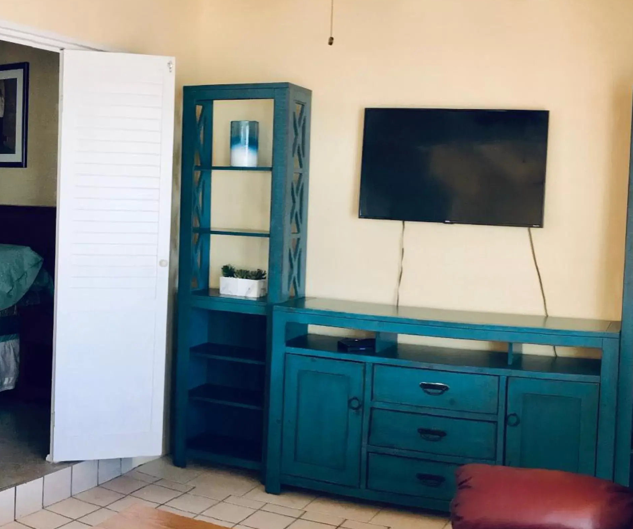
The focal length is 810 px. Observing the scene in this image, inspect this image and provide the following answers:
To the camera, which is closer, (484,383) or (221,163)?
(484,383)

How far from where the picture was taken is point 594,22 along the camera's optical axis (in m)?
3.73

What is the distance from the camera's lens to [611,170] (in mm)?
3728

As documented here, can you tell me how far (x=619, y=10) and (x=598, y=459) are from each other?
203 centimetres

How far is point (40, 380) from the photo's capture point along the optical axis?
15.7ft

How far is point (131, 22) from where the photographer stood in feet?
13.1

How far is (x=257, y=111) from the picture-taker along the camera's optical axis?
173 inches

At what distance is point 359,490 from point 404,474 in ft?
0.76

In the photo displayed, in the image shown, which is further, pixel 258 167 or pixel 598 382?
pixel 258 167

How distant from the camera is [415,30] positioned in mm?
4038

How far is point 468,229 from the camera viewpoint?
396cm

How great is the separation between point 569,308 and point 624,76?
1105 mm

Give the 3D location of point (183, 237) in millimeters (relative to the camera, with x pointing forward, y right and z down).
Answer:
(4262, -695, -143)

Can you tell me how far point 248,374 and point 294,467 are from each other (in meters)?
0.72

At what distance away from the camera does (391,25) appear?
4081 mm

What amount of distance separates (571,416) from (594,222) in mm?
932

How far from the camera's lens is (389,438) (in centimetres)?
369

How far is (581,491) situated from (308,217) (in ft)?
7.56

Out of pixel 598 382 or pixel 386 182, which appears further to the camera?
pixel 386 182

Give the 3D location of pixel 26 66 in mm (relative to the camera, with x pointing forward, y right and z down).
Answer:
(5159, -1818, -1243)

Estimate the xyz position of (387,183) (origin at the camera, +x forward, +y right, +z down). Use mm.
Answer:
(4056, 357, -408)
